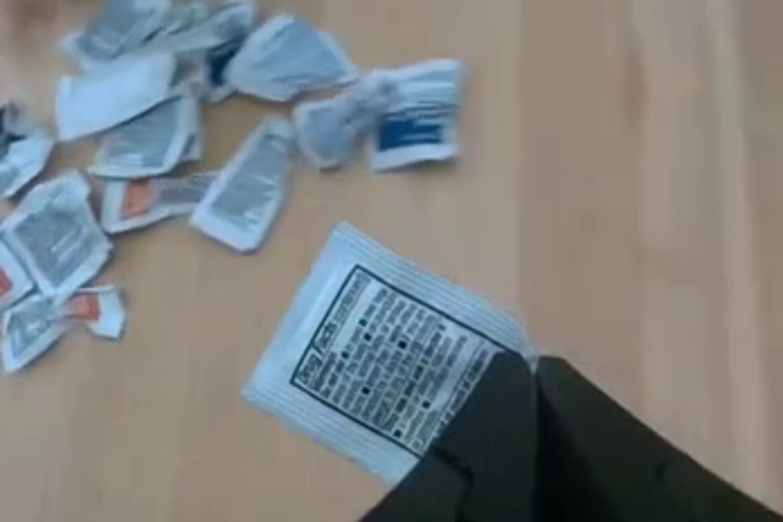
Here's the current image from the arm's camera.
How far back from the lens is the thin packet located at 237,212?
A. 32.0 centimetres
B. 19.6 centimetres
A
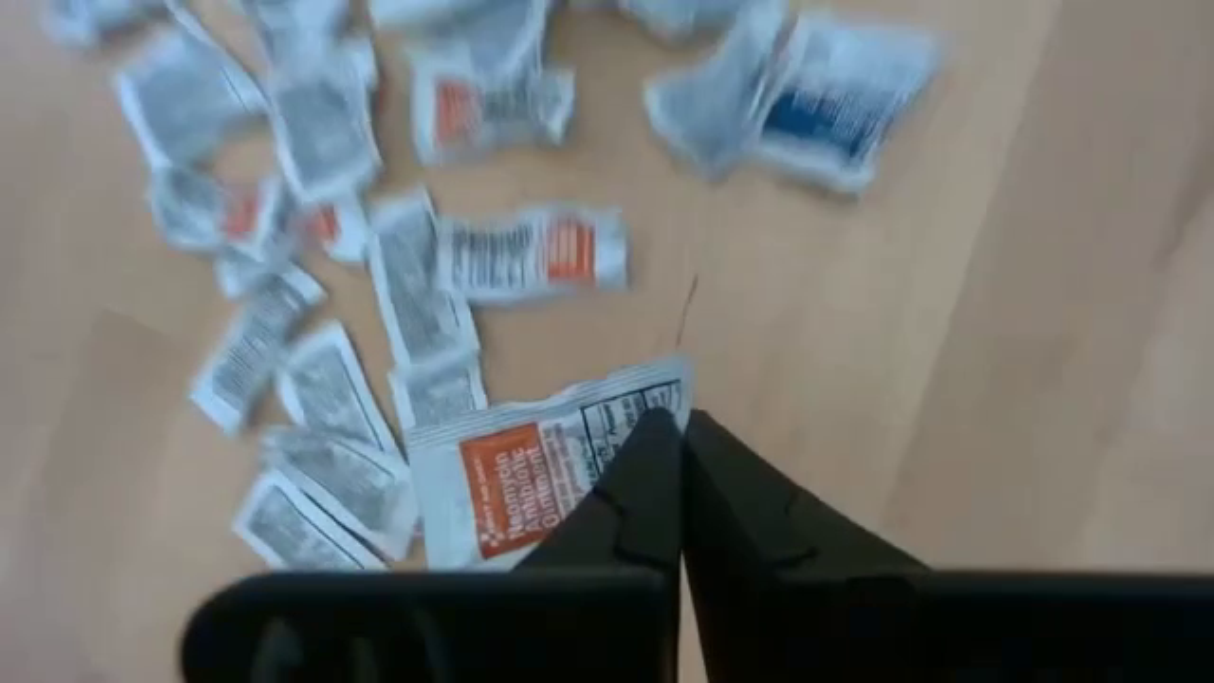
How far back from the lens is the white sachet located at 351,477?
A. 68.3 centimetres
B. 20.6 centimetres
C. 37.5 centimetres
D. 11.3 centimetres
B
